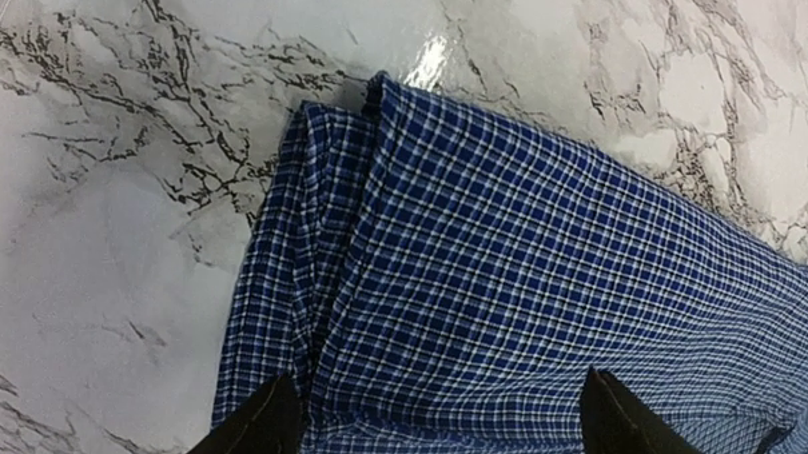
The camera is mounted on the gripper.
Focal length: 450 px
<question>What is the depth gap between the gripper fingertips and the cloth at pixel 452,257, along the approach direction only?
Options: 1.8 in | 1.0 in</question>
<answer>1.8 in</answer>
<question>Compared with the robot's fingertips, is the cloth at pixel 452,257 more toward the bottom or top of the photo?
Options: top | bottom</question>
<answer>top</answer>
